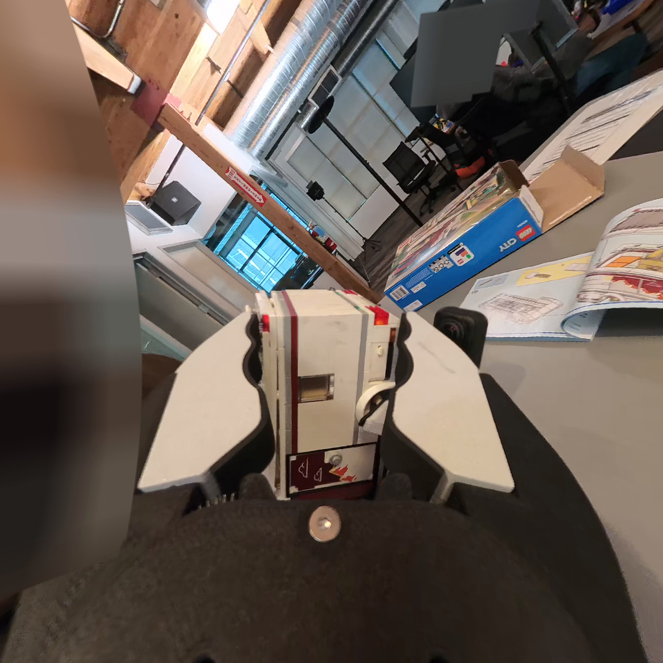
Q1. Let me know the depth of the blue cardboard box @ (x=466, y=244). (in cm)
A1. 46.4 cm

Q2. Which is closer: the grey table @ (x=574, y=412), pixel (x=617, y=55)?
A2. the grey table @ (x=574, y=412)

Q3. What is the depth value of pixel (x=290, y=396), in cm?
A3. 14.3 cm

Q4. depth of pixel (x=610, y=380)
(in cm)
A4. 23.0 cm

Q5. Estimate the distance from the camera to pixel (x=184, y=140). (in cm)
A5. 266.2 cm

